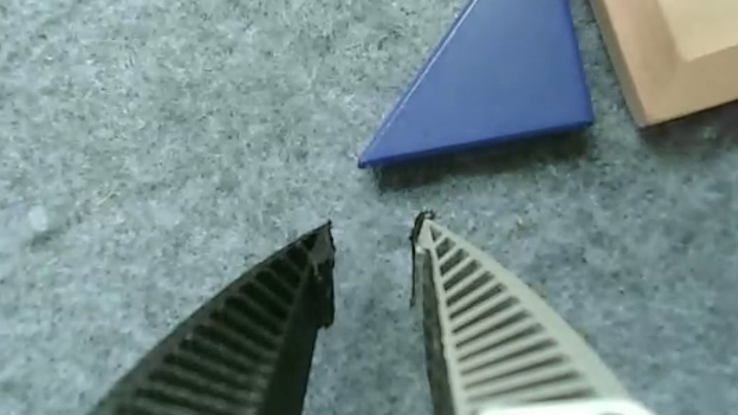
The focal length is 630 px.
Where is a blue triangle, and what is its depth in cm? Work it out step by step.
Location: (501, 78)
Opposite edges: (448, 32), (582, 127)
Span in the image = √((582 − 448)² + (127 − 32)²) = 164 px
Physical span ≈ 3.2 cm
Distance = focal length × physical span / span in the image = 630 × 3.2 / 164 = 12.3 cm
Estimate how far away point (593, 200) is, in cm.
13.0
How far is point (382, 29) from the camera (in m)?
0.139
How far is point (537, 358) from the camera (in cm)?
8.5
